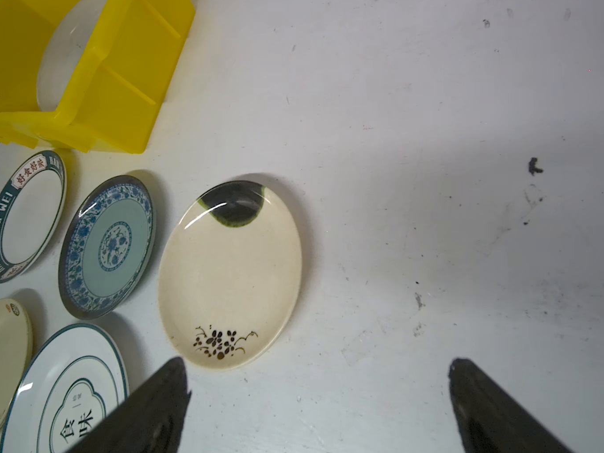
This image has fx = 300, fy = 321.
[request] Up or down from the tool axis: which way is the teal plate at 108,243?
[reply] Down
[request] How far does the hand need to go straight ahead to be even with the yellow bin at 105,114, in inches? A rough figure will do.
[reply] 11 in
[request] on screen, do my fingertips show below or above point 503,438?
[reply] Above
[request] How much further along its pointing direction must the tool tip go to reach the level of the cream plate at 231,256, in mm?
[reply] 167 mm
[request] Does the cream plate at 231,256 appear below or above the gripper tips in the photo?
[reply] Above
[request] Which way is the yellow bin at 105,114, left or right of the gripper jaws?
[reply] Left
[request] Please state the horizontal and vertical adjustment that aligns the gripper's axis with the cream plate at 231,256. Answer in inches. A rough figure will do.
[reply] Left 3 in; down 3 in
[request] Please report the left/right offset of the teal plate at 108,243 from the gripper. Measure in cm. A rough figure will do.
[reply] Left 24 cm
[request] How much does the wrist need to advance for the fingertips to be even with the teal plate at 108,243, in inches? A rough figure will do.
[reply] 9 in
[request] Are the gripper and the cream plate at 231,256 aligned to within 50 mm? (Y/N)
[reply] N
